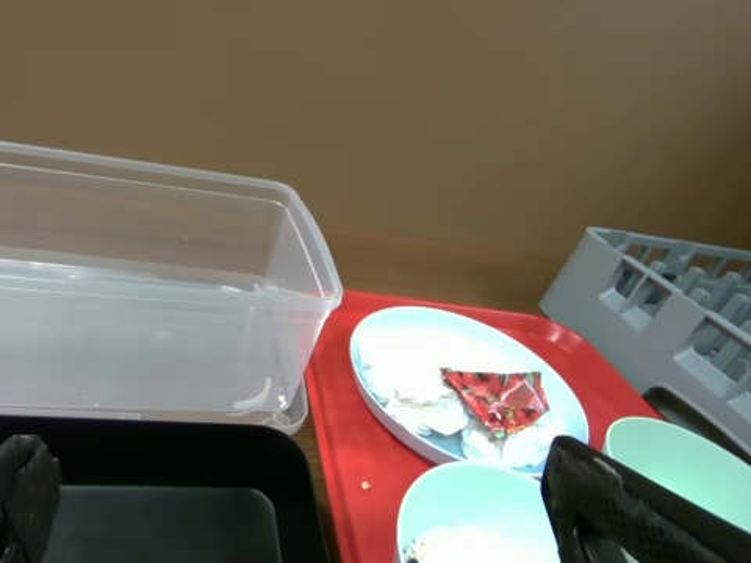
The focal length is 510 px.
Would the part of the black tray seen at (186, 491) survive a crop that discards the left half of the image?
No
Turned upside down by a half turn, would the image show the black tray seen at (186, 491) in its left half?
No
